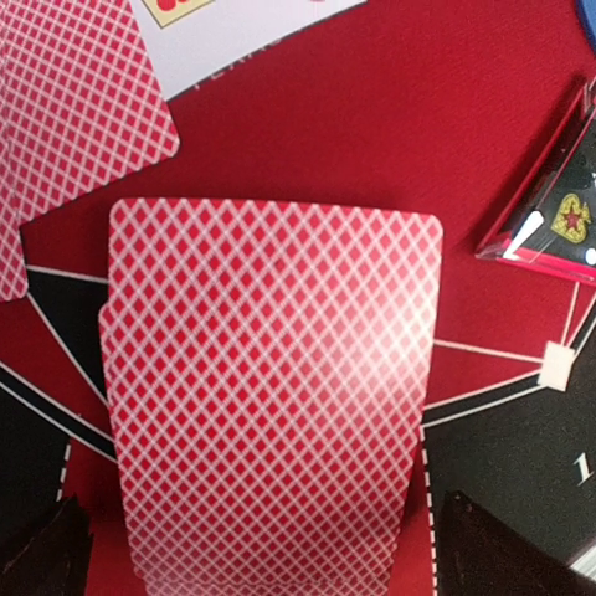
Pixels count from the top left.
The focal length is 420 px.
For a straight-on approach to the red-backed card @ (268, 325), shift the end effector 0 cm to the right and 5 cm up.
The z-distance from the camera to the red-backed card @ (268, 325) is 8 cm.
